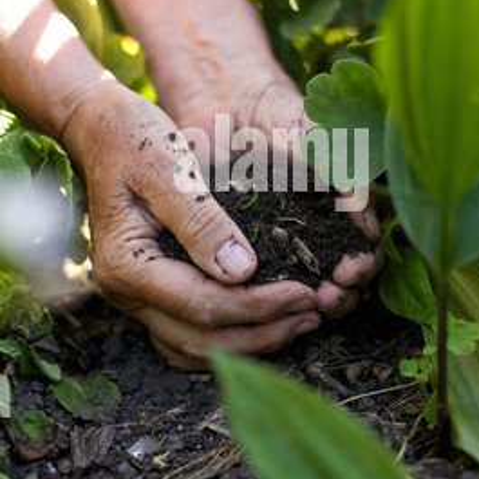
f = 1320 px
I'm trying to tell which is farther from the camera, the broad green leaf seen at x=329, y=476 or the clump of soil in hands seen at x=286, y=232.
the clump of soil in hands
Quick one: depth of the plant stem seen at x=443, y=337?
553 mm
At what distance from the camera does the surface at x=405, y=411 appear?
635 mm
